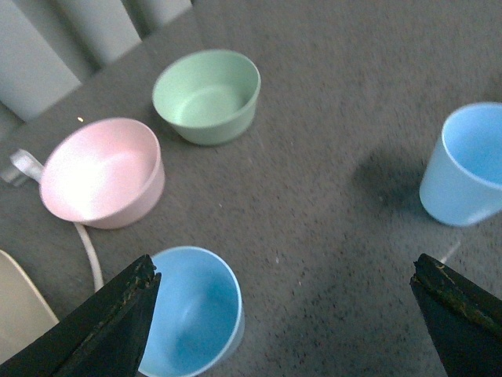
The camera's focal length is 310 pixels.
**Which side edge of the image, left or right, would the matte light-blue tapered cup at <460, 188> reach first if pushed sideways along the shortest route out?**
right

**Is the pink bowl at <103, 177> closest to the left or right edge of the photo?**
left

